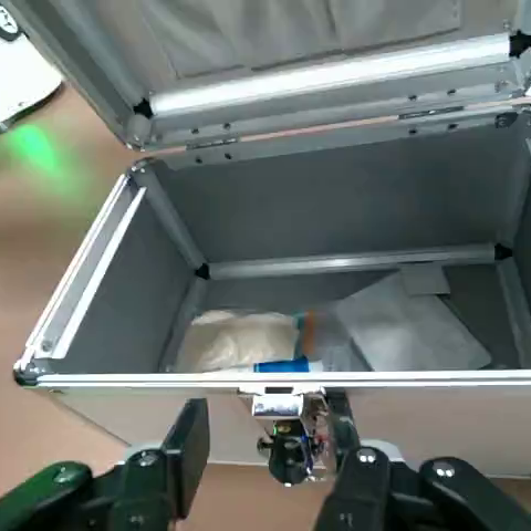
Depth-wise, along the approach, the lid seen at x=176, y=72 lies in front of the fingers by 5.1 inches.
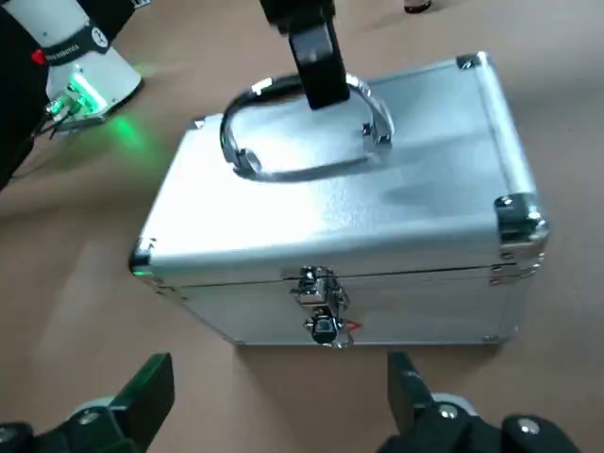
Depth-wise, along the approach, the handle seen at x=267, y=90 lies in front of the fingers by 3.4 inches.
